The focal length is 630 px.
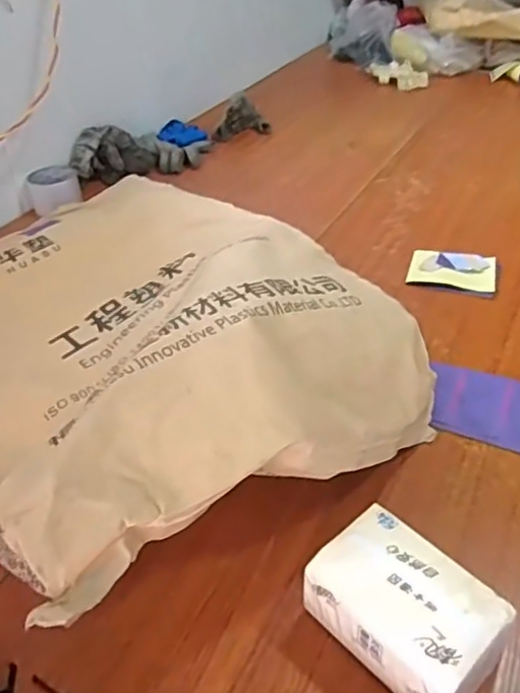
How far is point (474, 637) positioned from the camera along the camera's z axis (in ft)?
1.396

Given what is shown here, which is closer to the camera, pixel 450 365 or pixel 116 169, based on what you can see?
pixel 450 365

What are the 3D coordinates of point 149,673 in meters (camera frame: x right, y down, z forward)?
(-0.086, 0.253, 0.492)

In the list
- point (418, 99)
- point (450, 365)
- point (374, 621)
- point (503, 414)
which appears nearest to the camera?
point (374, 621)

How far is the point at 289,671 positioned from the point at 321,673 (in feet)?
0.079

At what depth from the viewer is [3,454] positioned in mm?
609

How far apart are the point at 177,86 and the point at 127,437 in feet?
3.660

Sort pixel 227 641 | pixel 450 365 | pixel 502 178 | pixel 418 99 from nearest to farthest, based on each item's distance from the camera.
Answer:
pixel 227 641
pixel 450 365
pixel 502 178
pixel 418 99

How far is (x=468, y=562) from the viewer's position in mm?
543

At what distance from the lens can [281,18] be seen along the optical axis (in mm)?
1679

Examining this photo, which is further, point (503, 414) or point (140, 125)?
point (140, 125)

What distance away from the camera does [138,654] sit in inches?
19.85

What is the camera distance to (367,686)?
1.551ft

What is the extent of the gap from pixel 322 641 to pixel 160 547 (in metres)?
0.164

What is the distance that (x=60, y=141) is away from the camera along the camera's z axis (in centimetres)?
115.0

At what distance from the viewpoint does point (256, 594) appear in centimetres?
53.4

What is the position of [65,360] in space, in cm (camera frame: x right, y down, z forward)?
(-21.8, 1.5, 71.2)

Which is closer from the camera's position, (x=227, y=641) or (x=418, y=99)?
(x=227, y=641)

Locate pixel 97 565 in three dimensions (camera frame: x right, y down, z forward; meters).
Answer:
(-0.103, 0.139, 0.403)

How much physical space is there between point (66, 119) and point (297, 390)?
0.855 metres

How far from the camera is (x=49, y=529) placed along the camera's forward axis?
0.404m

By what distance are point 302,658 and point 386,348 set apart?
292 mm

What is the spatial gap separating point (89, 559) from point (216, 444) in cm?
11.8
